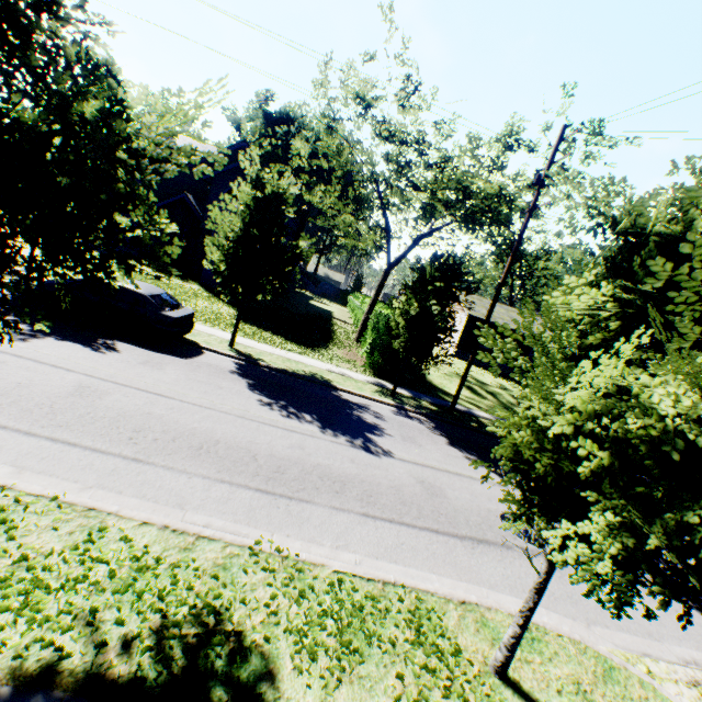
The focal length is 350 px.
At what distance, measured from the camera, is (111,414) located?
7082 millimetres

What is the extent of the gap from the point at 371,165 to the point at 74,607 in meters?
18.4

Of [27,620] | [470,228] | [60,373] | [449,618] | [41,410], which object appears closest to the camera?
[27,620]

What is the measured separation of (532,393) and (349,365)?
1506cm

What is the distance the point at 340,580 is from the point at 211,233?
2425 cm

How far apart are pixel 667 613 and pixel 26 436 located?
11844 millimetres

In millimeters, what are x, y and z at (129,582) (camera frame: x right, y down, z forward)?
(-2399, 2519, 3811)

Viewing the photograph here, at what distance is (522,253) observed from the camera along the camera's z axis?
58.1 metres

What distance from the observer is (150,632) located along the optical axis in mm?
3467

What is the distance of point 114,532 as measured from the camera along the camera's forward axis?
4.40 meters

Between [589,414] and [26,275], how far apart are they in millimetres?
5412

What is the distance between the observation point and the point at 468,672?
4.13 m

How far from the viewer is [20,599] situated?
10.9ft

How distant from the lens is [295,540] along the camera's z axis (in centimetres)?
543

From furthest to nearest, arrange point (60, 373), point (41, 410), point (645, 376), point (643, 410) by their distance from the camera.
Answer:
point (60, 373)
point (41, 410)
point (645, 376)
point (643, 410)

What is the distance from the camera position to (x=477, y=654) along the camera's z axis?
14.5ft

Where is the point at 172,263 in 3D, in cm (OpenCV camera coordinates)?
(-1413, -691, 2783)

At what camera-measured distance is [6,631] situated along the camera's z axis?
10.2 ft

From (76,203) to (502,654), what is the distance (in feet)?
23.9

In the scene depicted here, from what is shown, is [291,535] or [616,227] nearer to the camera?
[616,227]

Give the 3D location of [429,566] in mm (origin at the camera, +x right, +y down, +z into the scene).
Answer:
(1302, 3579, 5828)

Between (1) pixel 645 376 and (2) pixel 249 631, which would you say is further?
(2) pixel 249 631

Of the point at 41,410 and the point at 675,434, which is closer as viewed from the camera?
the point at 675,434
